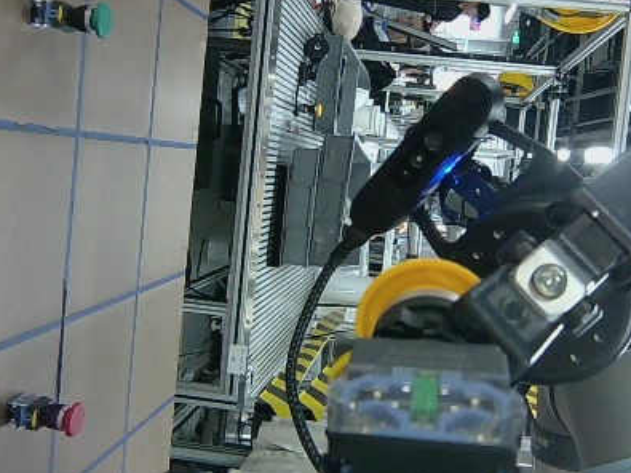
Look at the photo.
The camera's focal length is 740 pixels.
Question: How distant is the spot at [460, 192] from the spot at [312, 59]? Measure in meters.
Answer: 2.071 meters

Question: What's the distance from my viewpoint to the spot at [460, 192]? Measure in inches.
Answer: 12.7 inches

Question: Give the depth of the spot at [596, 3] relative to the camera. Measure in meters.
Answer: 1.667 meters

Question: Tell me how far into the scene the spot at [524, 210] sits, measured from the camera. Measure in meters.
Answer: 0.281 meters

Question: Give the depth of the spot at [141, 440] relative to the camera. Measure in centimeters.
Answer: 130.4 centimeters

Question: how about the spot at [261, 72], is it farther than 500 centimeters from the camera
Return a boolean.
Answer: false

